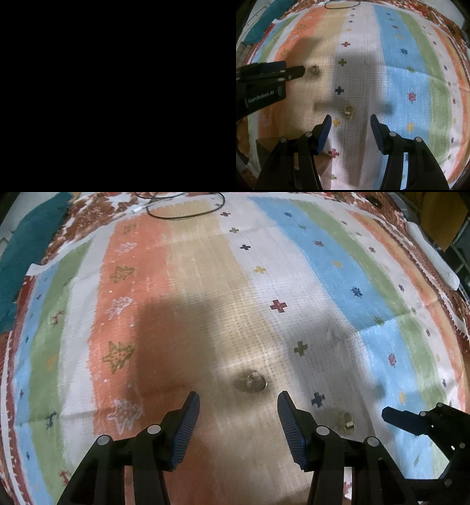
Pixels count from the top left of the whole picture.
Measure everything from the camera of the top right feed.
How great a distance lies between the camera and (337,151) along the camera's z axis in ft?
0.444

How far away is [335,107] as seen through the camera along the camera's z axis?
0.507ft

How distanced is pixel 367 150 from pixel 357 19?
352 millimetres

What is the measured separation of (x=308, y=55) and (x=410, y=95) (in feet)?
0.789

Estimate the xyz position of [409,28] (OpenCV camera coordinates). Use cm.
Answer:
(20.5, -24.4, 21.5)

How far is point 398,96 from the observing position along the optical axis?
0.153 metres

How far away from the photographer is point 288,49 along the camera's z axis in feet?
0.654

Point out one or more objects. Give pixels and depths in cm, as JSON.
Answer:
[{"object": "stone", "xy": [348, 111], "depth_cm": 15.1}]

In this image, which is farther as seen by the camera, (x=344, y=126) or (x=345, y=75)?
(x=345, y=75)

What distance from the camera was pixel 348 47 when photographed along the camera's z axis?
0.606 ft

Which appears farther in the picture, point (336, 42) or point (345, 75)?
point (336, 42)

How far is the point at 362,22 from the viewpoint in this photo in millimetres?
214

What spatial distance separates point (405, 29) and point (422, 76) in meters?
0.188

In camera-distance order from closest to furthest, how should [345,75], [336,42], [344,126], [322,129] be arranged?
[322,129]
[344,126]
[345,75]
[336,42]

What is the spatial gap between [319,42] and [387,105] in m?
0.220

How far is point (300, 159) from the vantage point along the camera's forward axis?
45 mm

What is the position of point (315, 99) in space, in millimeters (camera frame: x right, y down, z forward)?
(-70, 9, 159)

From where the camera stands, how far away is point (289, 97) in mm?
162
